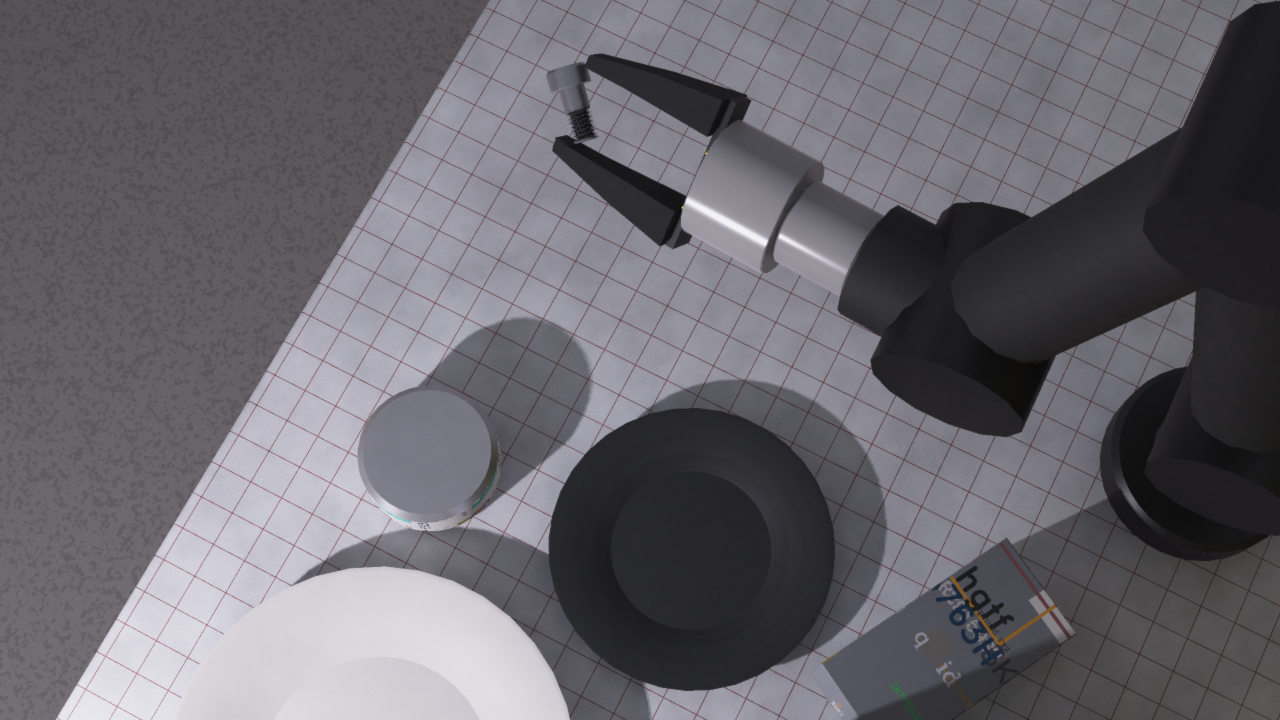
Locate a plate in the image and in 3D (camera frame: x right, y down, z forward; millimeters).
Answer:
(691, 549), at (31, 115, 1094)

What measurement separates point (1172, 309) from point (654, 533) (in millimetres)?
361

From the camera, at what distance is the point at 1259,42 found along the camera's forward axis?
28.65 inches

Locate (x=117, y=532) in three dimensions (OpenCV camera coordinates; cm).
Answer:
(-52.6, 17.4, 181.0)

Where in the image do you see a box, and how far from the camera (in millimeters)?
(948, 644), 1025 millimeters

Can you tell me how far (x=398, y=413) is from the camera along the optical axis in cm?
108.6

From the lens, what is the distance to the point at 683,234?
3.379ft

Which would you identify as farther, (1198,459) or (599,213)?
(599,213)

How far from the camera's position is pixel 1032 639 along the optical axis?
1.026 metres

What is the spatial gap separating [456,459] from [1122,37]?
527 mm

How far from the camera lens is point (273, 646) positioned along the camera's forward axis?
1066 mm

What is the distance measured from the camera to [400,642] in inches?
42.28

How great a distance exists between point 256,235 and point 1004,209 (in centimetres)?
112.7

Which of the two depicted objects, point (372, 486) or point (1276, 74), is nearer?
point (1276, 74)

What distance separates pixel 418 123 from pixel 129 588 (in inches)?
31.87

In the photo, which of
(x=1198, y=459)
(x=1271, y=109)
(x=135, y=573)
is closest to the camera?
(x=1271, y=109)

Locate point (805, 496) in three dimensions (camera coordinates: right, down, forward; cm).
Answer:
(10.1, 8.3, 109.4)

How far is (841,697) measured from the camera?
3.355 feet

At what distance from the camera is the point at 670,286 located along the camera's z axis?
1.148m
